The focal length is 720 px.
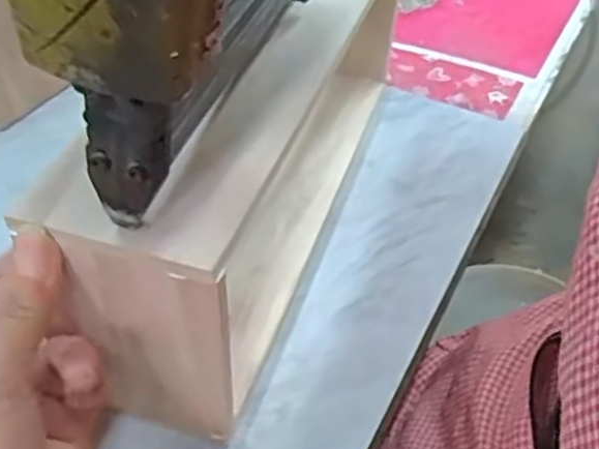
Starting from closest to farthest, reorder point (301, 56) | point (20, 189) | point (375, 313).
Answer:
point (301, 56)
point (375, 313)
point (20, 189)

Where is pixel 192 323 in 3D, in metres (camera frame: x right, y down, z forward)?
(-0.042, 0.039, 0.283)

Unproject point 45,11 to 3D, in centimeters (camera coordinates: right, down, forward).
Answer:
(-6.9, -5.8, 19.6)

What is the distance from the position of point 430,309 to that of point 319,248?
79mm

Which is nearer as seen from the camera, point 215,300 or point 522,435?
point 215,300

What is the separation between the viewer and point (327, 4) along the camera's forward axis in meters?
0.402

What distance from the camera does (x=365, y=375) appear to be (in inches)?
14.78

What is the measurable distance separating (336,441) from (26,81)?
0.342 meters

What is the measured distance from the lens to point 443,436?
1.250 ft

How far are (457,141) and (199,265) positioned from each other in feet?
1.049

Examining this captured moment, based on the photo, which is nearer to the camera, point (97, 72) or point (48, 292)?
point (97, 72)

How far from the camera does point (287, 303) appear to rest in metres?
0.407

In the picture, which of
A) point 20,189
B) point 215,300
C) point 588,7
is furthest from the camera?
point 588,7

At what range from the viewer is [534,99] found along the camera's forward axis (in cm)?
58.2

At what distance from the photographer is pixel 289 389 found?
0.368m

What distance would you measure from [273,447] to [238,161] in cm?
14.1

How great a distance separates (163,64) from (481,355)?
0.270m

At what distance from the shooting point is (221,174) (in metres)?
0.298

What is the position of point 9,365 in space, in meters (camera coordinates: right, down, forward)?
(-0.104, 0.051, 0.258)

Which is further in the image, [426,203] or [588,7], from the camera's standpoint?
[588,7]

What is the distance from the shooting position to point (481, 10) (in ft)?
2.310

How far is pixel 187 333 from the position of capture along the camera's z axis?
0.288 meters

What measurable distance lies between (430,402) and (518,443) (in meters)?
0.098
